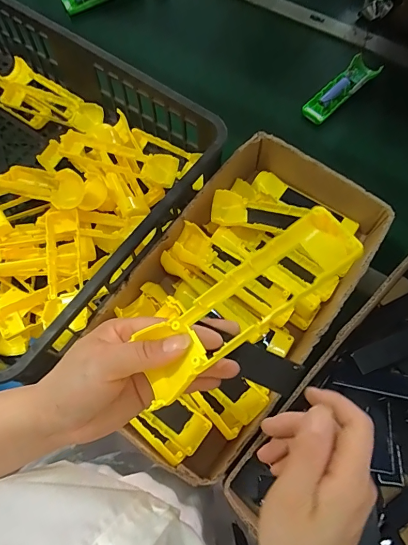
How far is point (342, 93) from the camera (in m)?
0.69
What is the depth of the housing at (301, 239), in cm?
25.7
